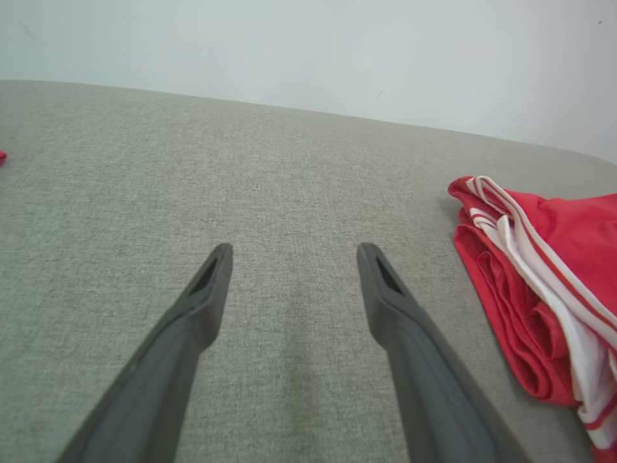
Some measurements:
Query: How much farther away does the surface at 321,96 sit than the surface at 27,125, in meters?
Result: 0.335
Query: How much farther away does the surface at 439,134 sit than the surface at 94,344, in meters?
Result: 0.285
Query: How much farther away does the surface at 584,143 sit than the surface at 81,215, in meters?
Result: 0.556
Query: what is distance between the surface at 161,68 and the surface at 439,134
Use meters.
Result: 0.439
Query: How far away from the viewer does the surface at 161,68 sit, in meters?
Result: 0.487
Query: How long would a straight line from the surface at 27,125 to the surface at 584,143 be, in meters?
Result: 1.000
